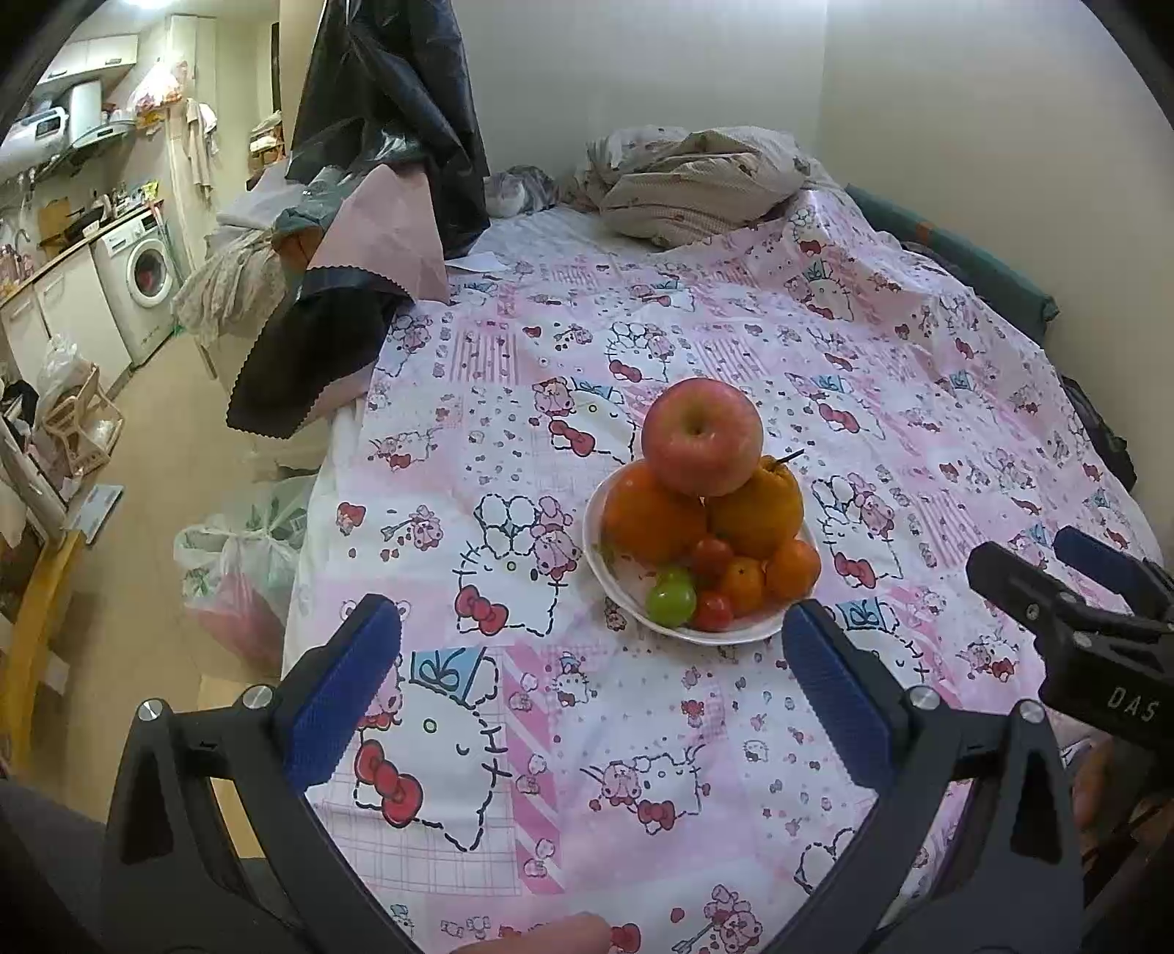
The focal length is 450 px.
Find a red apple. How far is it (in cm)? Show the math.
Pixel: (701, 435)
Endpoints: (642, 428), (761, 448)
Size in pixels = sqrt((761 - 642)^2 + (448 - 428)^2) = 121 px
Real size: about 8.0 cm
Distance from the camera = focal length * real size / size in pixels = 450 * 8.0 / 121 = 29.8 cm
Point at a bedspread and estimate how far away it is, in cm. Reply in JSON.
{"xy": [844, 353], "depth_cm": 63.6}
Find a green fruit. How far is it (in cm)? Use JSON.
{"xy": [671, 600], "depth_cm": 28.7}
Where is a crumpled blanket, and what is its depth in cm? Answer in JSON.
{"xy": [698, 184], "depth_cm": 81.1}
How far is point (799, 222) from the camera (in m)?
0.75
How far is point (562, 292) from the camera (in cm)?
70.6
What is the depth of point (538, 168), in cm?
129.0
